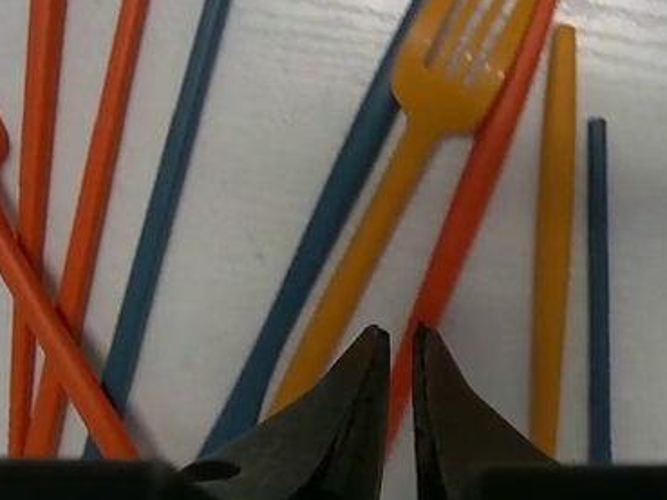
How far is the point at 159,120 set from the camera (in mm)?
184

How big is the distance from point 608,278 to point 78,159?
0.14 m

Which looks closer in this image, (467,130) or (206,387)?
(467,130)

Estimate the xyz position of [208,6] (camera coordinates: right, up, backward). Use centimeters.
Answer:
(-2.9, 5.7, -17.3)

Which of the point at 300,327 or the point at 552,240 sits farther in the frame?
the point at 300,327

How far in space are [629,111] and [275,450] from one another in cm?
12.0

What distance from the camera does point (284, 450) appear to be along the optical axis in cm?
8.4

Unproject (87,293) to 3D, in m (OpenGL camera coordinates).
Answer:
(-0.064, -0.012, -0.198)

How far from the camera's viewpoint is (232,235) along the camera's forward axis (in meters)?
0.19

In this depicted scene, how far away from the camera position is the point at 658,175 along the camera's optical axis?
0.525 feet

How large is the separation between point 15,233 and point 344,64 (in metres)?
0.10

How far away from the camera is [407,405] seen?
0.19 meters

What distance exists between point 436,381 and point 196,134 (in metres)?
0.10

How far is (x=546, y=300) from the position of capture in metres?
0.17

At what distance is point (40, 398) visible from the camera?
0.673 ft

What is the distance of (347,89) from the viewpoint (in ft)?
0.56

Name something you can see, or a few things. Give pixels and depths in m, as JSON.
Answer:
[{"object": "yellow-orange fork", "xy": [460, 49], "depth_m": 0.156}, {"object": "red-orange stick", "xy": [485, 166], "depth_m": 0.166}, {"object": "yellow stick", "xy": [554, 219], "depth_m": 0.164}]

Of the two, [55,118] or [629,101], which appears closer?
[629,101]
